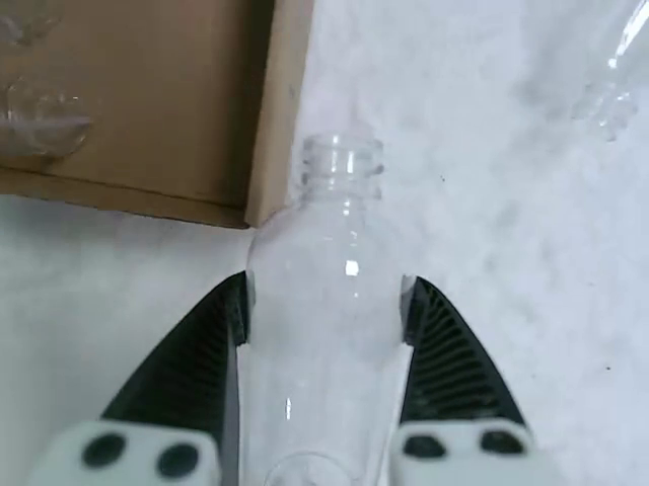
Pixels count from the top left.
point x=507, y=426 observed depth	7.9 centimeters
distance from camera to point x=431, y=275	20.1 centimeters
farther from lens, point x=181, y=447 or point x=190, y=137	point x=190, y=137
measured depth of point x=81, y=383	21.9 centimeters
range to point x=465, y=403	8.9 centimeters
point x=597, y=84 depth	18.6 centimeters
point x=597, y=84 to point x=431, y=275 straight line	10.3 centimeters
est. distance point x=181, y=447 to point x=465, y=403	5.3 centimeters
